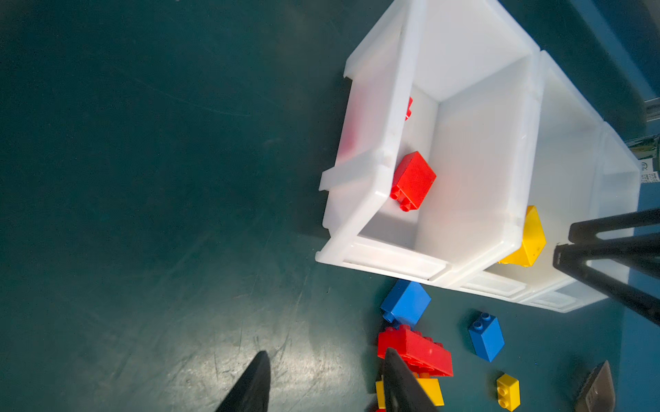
**Dragging the mouse pointer from the blue lego at pixel (404, 305) to the yellow lego at pixel (507, 384) in this image, which way would it move, left or right?
[a] left
[b] right**
b

**In a photo editor, should I drag the yellow lego at pixel (507, 384) right or left to bring it horizontally closer to the blue lego at pixel (404, 305)?
[a] right
[b] left**
b

**Which is nearer to bumping into the bottom border of the picture: the yellow lego at pixel (507, 384) or the blue lego at pixel (404, 305)?
[a] the yellow lego
[b] the blue lego**
a

**If y grows downward from the top of the photo, does the yellow lego at pixel (507, 384) have a bigger y than the blue lego at pixel (404, 305)?
[a] no
[b] yes**
b

